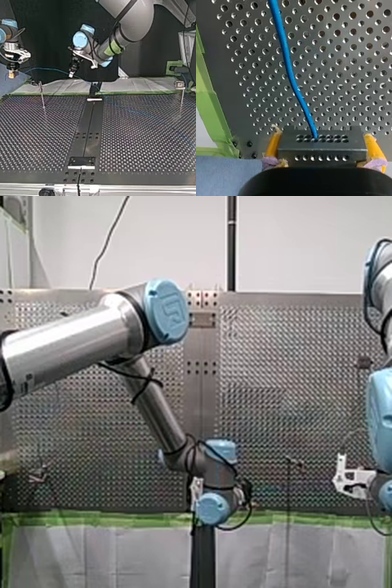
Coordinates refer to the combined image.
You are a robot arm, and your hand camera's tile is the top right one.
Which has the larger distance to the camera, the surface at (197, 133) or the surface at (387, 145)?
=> I think the surface at (197, 133).
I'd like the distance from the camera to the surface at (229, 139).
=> Roughly 461 millimetres.
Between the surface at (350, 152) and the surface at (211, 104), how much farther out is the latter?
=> 297 millimetres farther.
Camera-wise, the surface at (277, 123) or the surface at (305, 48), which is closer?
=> The surface at (305, 48), by the look of it.
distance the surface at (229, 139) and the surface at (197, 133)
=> That's roughly 62 millimetres.
